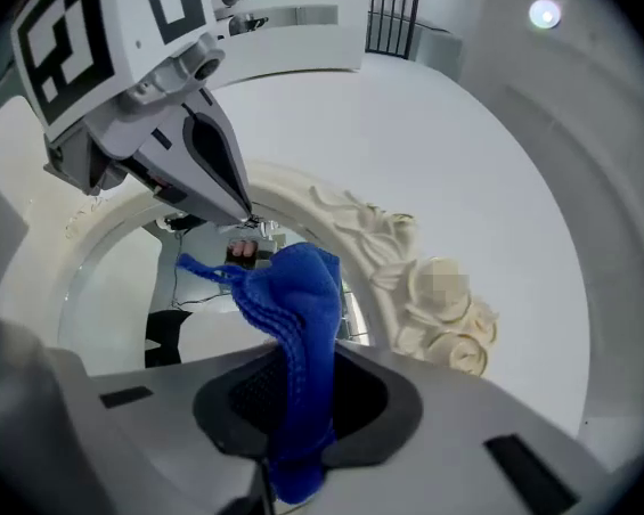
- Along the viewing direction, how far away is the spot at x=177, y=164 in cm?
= 6.9
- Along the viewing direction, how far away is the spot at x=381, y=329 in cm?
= 12.3
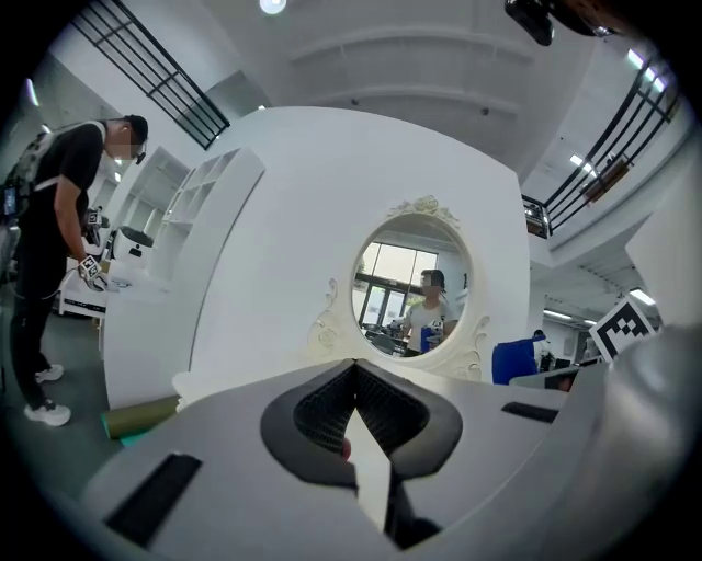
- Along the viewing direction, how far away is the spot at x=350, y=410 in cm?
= 9.5
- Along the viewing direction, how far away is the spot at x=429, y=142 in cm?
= 76.4
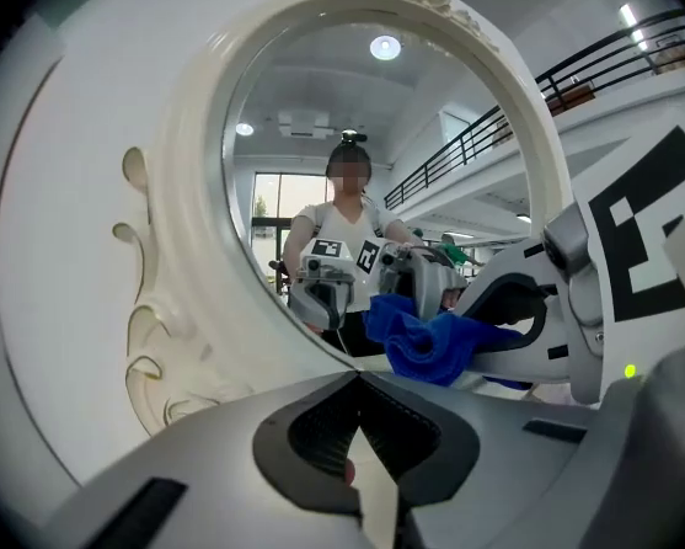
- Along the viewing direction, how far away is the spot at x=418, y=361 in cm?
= 10.7
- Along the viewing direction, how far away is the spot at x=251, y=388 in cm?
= 12.1
